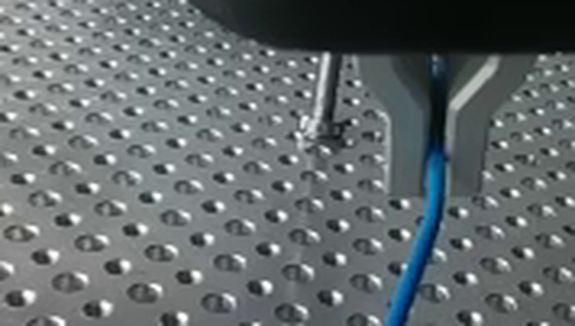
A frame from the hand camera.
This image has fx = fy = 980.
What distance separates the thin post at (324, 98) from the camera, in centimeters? 36.4cm
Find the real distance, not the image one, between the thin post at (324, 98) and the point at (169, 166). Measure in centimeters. 6.6cm
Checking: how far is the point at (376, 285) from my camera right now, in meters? 0.288m
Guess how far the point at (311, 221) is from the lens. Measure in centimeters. 31.3cm
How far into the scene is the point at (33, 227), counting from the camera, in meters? 0.292m
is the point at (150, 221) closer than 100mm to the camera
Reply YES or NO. NO
